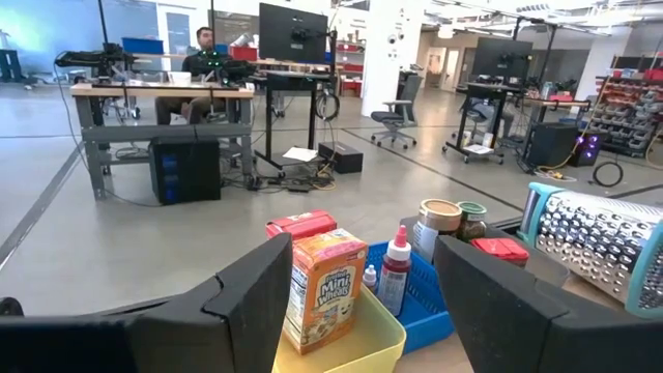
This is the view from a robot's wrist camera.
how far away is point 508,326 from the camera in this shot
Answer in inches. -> 3
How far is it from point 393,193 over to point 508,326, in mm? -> 3019
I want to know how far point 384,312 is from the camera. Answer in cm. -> 34
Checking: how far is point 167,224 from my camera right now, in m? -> 2.26
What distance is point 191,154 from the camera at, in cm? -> 246
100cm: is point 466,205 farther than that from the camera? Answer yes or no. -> No
